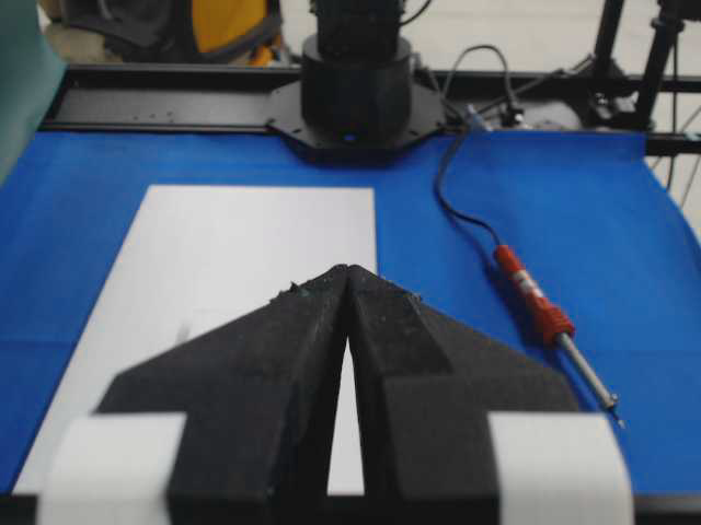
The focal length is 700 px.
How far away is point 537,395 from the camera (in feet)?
0.241

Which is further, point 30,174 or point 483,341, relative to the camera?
point 30,174

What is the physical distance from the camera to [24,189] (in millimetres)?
667

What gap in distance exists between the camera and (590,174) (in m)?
0.714

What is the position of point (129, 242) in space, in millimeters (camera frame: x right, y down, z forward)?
(-177, -13, 593)

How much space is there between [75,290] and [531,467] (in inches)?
20.68

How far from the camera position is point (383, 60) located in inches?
27.40

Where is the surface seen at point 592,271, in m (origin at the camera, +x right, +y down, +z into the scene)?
(0.210, 0.012, 0.576)

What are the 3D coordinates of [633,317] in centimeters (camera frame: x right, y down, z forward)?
(22.6, 4.6, 53.3)

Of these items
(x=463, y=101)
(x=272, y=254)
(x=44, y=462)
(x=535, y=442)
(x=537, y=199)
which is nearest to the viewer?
(x=535, y=442)

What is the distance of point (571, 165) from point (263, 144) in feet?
1.069

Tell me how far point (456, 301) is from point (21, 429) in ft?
1.041

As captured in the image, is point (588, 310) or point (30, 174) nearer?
point (588, 310)

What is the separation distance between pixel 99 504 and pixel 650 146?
78.6cm

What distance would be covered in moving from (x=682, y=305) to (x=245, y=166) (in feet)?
1.381

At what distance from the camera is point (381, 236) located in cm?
61.0

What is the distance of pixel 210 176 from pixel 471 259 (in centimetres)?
27.5

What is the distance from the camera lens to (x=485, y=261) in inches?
22.87

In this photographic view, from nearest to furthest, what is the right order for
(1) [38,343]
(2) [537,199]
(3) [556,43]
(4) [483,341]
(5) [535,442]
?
(5) [535,442], (4) [483,341], (1) [38,343], (2) [537,199], (3) [556,43]

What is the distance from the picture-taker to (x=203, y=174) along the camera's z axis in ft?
2.289

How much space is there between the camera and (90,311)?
1.711 ft

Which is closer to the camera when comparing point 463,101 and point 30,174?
point 30,174

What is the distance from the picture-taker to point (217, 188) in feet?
2.203
